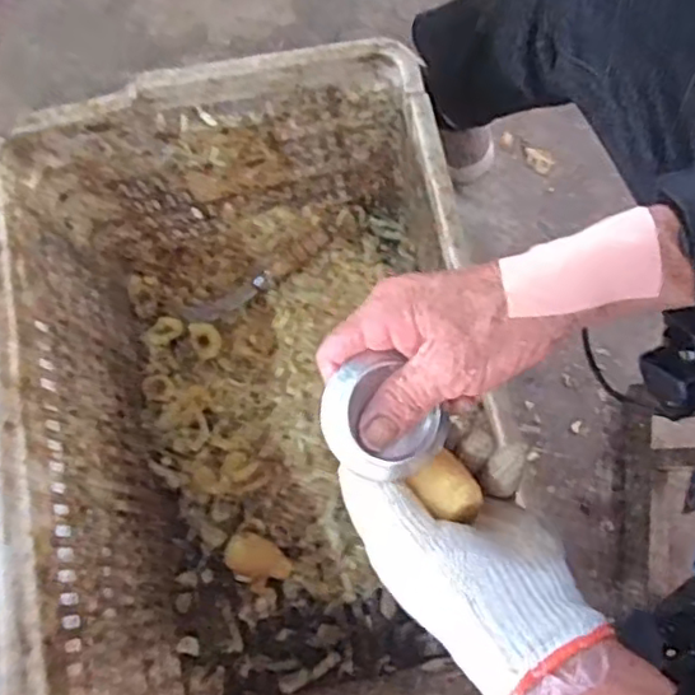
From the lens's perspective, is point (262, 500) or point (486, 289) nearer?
point (486, 289)

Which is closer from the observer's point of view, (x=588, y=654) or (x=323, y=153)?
(x=588, y=654)

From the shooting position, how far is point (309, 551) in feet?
2.494

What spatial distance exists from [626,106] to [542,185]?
0.411 m

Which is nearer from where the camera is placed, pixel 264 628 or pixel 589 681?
pixel 589 681

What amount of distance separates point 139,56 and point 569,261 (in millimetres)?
809

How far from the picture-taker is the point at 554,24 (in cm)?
49.4

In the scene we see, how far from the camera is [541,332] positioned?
0.330 metres

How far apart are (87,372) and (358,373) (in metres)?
0.407

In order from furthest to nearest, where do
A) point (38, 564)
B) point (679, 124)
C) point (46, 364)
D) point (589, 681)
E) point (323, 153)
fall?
point (323, 153) → point (46, 364) → point (38, 564) → point (679, 124) → point (589, 681)

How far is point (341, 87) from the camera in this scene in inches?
25.47

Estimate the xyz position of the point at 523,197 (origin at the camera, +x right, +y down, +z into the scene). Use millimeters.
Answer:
(207, -175, 863)

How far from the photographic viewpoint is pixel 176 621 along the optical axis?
0.750 metres

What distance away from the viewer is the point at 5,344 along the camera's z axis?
0.573 meters

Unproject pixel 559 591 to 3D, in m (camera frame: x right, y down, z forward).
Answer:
(0.098, 0.111, 0.340)

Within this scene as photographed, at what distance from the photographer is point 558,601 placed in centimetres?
33.6

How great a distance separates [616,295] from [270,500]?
521 mm

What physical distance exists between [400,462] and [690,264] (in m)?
0.160

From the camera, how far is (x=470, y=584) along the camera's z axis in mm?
332

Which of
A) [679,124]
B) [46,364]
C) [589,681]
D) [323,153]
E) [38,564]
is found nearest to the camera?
[589,681]

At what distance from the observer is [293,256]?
0.802 m

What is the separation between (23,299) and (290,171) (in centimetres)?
28.6

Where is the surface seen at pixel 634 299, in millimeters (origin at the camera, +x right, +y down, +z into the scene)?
(130, -22, 331)
